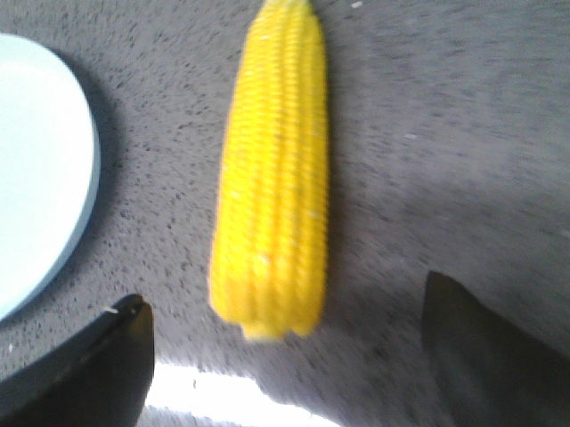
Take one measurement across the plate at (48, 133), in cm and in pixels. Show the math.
Real size ~ 13.1 cm
Opposite edges: (49, 52), (49, 281)
Size in pixels = 281 - 52 = 229 px
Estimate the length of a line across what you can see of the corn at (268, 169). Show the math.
Real size ~ 4.7 cm
Opposite edges: (222, 167), (327, 172)
Size in pixels = sqrt((327 - 222)**2 + (172 - 167)**2) = 105 px
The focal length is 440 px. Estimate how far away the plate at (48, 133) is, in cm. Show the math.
Distance = focal length * real size / size in pixels = 440 * 13.1 / 229 = 25.2 cm
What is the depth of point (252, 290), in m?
0.172
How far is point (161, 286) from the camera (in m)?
0.225
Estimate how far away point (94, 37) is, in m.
0.279
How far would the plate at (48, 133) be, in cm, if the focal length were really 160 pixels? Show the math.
Distance = focal length * real size / size in pixels = 160 * 13.1 / 229 = 9.2 cm
